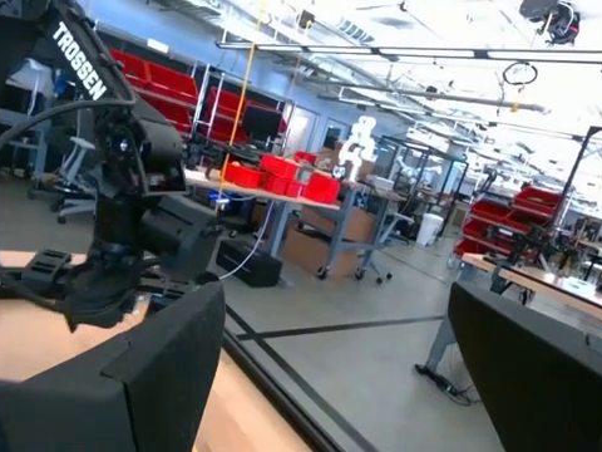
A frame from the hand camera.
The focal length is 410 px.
Question: point 8,242 further from lens than point 216,75
(Y/N)
Answer: N

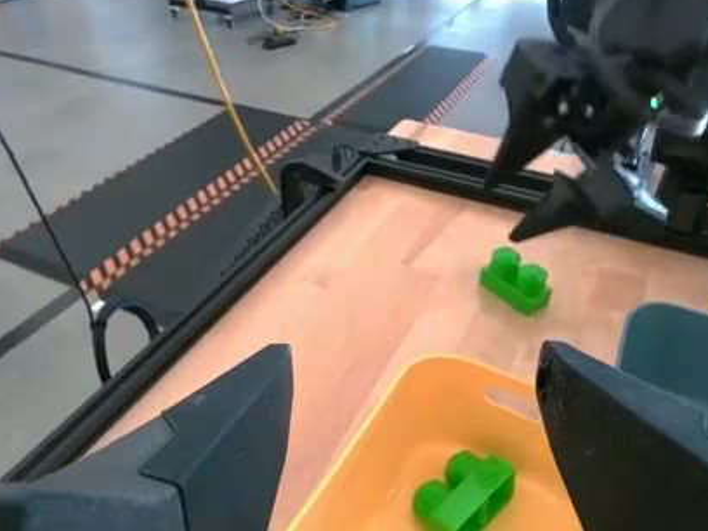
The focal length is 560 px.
Question: point 203,245 further from lens than point 158,176
(Y/N)
Answer: N

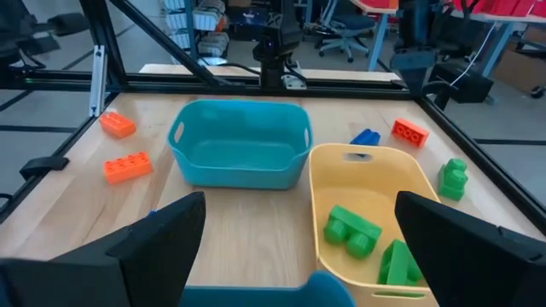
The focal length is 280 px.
Question: point 113,165 further from lens than point 243,34
(Y/N)
Answer: N

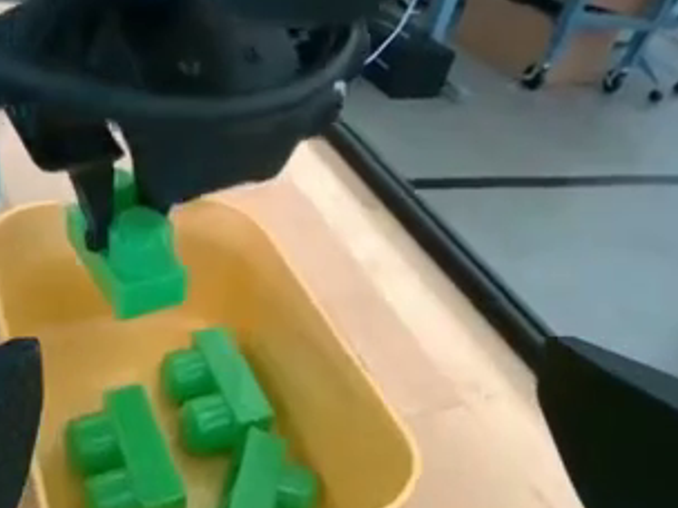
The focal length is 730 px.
Question: point 177,34 further from lens than point 614,275
(Y/N)
Answer: N

